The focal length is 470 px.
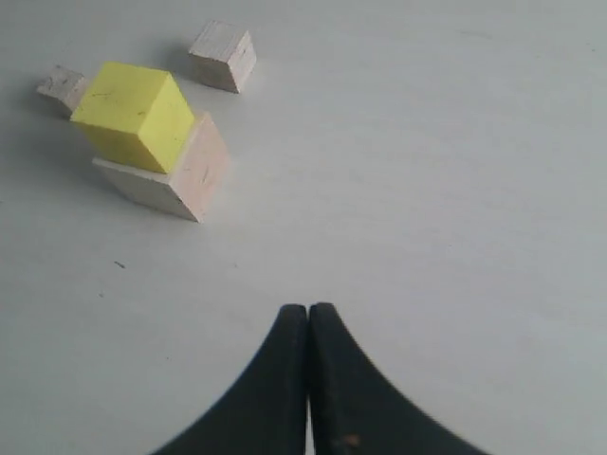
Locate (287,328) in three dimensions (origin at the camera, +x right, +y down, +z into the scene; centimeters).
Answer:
(-0.3, 2.6, 10.1)

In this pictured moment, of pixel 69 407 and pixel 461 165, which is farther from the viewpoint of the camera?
pixel 461 165

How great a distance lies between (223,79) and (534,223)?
346mm

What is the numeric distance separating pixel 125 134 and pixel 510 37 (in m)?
0.415

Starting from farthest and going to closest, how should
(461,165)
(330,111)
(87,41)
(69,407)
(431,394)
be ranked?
(87,41)
(330,111)
(461,165)
(69,407)
(431,394)

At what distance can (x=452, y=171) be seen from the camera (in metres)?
0.453

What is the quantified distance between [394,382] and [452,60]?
341mm

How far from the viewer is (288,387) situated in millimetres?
79

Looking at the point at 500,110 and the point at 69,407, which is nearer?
the point at 69,407

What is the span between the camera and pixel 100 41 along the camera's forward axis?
591mm

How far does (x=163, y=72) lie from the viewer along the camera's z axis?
1.202ft

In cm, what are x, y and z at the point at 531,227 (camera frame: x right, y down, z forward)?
(20.4, 1.6, 41.9)

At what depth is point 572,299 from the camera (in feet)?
1.271

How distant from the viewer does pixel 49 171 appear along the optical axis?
51.4 centimetres

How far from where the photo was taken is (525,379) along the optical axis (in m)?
0.365

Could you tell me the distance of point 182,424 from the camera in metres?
0.385

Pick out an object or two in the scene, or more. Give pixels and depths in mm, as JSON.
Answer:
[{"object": "large cube", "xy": [185, 179], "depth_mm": 416}, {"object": "yellow cube", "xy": [137, 113], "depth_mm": 353}]

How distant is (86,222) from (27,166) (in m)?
0.110
